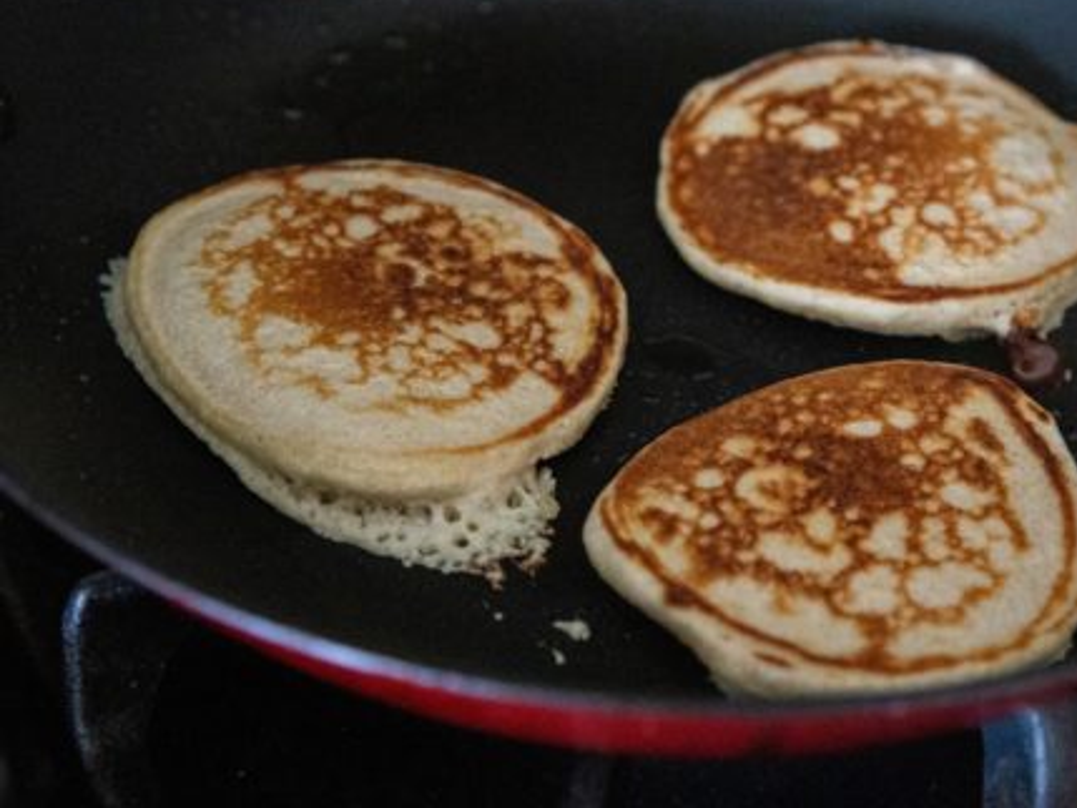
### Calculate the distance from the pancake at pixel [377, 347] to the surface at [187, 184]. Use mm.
71

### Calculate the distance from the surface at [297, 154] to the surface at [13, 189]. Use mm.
65

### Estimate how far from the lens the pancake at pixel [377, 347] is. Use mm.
535

